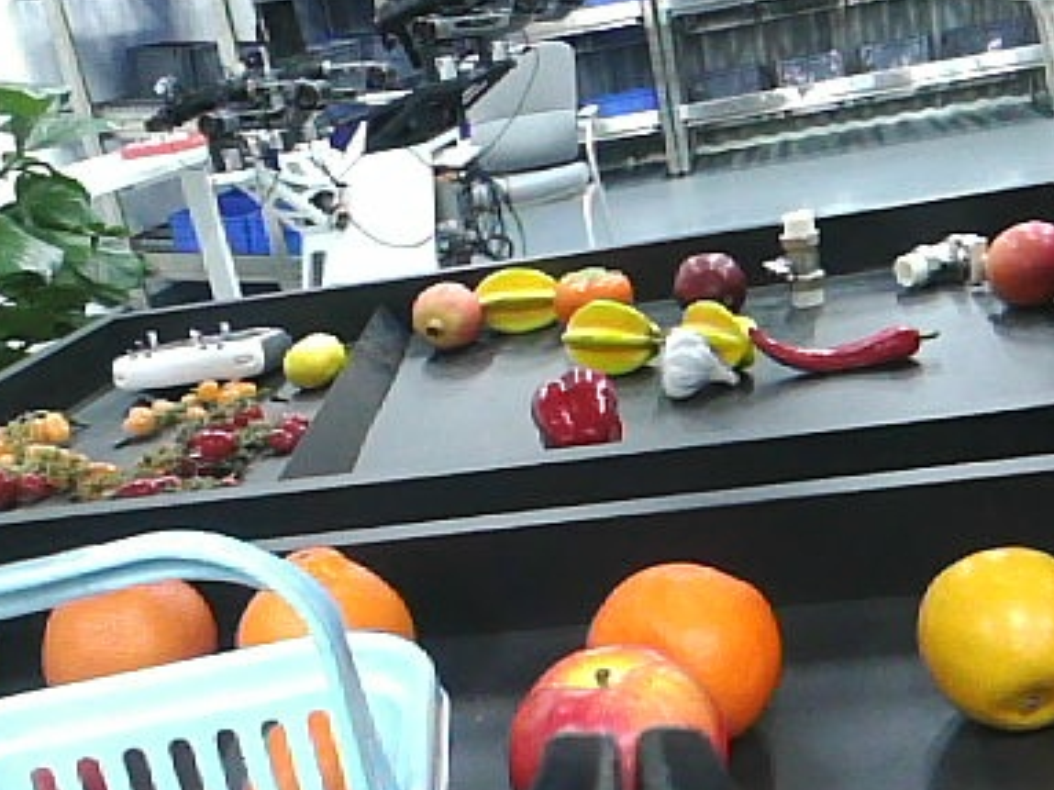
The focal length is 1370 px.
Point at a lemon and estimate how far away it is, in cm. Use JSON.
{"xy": [1011, 623], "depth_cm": 60.4}
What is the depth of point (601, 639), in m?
0.663
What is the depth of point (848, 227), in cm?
150.3
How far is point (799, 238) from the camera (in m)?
1.407
